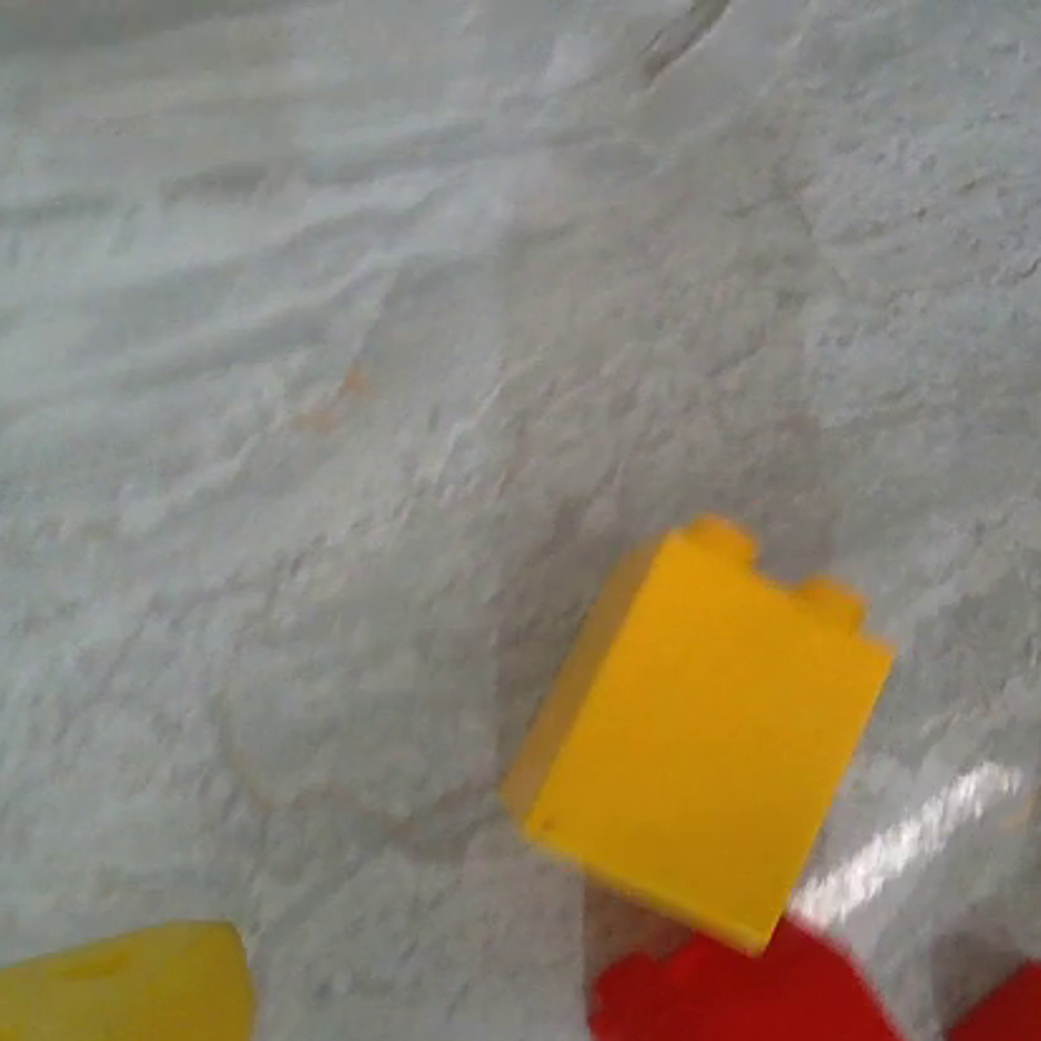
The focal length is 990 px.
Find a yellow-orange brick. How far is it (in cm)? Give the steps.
Location: (704, 734)
Opposite edges: (620, 892), (777, 584)
Apparent span = sqrt((777 - 620)^2 + (892 - 584)^2) = 346 px
Actual span: about 3.9 cm
Depth = focal length * actual span / apparent span = 990 * 3.9 / 346 = 11.2 cm
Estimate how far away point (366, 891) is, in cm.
13.3
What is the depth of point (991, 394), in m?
0.16
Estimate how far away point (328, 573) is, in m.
0.14
